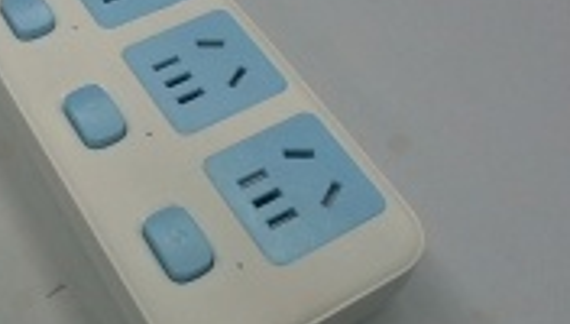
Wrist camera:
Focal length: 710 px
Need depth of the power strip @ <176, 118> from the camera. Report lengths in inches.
~7 inches.
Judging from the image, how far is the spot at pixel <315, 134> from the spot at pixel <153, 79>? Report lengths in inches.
~2 inches.
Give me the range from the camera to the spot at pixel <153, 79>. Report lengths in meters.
~0.19 meters.
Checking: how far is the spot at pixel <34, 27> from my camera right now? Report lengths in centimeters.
~19 centimeters.
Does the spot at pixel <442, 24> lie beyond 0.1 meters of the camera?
Yes.
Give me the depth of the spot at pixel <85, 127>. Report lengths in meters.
~0.17 meters.
